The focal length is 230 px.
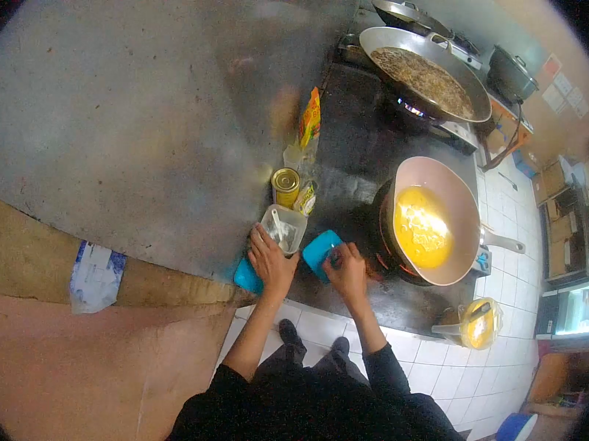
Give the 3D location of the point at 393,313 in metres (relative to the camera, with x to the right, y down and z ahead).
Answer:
(0.293, 0.270, 0.581)

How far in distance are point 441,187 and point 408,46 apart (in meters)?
0.735

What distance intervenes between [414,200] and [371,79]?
0.542 meters

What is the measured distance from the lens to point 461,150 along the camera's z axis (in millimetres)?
786

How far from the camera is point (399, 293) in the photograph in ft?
1.979

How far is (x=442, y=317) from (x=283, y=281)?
544 millimetres

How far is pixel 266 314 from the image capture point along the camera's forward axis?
0.416 meters

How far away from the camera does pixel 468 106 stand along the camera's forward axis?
1.972 feet

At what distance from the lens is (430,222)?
20.69 inches

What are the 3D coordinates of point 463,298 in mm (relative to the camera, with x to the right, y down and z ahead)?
(589, 263, 590)

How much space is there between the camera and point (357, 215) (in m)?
0.680

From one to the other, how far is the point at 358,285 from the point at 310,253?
0.148 metres

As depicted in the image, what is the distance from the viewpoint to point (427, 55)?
2.317 ft

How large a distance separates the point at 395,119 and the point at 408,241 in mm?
512

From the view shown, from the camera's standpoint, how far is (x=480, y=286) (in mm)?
1376

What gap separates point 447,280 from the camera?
435 mm

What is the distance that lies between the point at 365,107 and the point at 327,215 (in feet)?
1.464

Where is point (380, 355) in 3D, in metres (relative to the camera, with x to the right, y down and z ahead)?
(0.168, 0.257, 0.355)
